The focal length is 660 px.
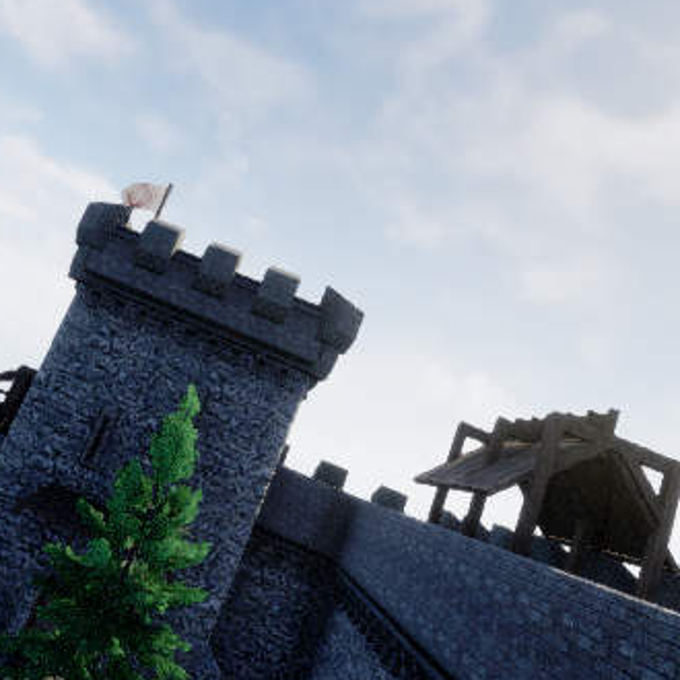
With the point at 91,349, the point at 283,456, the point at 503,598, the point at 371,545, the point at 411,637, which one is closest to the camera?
the point at 503,598

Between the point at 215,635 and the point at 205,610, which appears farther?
the point at 215,635

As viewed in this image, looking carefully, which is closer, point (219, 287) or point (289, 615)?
point (219, 287)

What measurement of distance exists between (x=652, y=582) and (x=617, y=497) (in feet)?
6.44

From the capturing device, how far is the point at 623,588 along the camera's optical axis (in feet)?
59.9

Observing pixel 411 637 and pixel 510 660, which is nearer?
pixel 510 660

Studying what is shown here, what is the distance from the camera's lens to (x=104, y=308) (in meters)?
24.9

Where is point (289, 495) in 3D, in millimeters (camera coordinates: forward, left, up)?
(27526, 2300, -6333)

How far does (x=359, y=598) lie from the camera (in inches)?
875

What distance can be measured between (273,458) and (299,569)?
5.34m

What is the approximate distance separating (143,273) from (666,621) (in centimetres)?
2057

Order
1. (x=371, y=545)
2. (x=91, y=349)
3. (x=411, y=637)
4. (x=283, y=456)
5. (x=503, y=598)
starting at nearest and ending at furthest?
(x=503, y=598)
(x=411, y=637)
(x=371, y=545)
(x=91, y=349)
(x=283, y=456)

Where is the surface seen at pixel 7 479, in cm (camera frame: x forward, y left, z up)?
(2330, 1246, -523)

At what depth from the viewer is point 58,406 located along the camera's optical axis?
2404 cm

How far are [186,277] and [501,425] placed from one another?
1295 cm

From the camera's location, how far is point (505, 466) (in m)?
17.7

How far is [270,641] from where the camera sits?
88.6ft

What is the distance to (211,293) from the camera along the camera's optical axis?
985 inches

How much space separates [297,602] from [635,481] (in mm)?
15757

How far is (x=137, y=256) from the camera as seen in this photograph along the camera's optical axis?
24.6m

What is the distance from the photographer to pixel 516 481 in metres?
15.9

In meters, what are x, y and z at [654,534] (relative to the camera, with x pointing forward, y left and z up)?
(16.21, -6.67, -4.22)

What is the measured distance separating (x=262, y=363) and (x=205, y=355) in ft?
7.47
